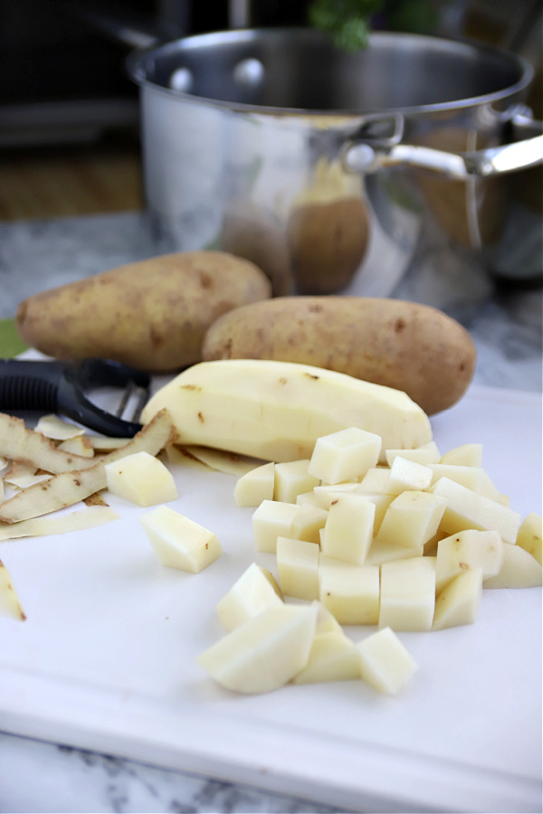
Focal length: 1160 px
Prompt: For this photo, is the spot at pixel (x=201, y=116) or the diced potato cube at (x=263, y=649) closer to the camera?
Response: the diced potato cube at (x=263, y=649)

Prompt: Guess how far the spot at pixel (x=145, y=654) is from the lens. Round it.
Response: 42 cm

Prompt: What's the camera's distance to the spot at pixel (x=251, y=672)? Round it.
Response: 40 cm

Prompt: Estimate the camera's range to the spot at pixel (x=340, y=142). Round it.
Response: 58 cm

Prompt: Checking: how far is the diced potato cube at (x=263, y=649) from the spot at pixel (x=145, y=654)? Round it.
Response: 5 cm

